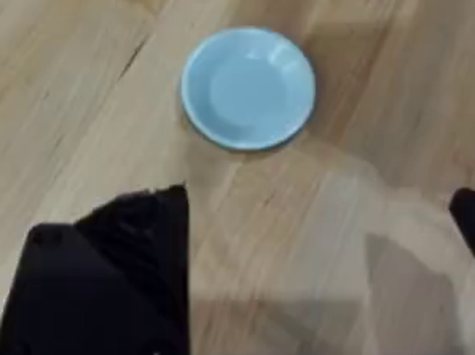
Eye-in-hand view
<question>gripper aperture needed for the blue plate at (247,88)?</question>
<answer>79 millimetres</answer>
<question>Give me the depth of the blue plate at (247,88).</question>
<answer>349 millimetres</answer>
